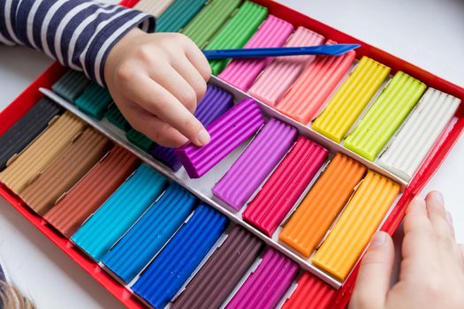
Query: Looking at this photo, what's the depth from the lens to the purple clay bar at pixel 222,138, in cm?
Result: 44.4 cm, roughly.
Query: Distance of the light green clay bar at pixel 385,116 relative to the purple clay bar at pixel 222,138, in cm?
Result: It's about 9.6 cm.
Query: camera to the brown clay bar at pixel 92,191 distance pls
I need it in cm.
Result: I'd estimate 46.1 cm.
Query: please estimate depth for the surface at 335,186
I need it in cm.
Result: Depth: 43.4 cm.
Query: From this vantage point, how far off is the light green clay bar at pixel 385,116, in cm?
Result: That's 44.3 cm.
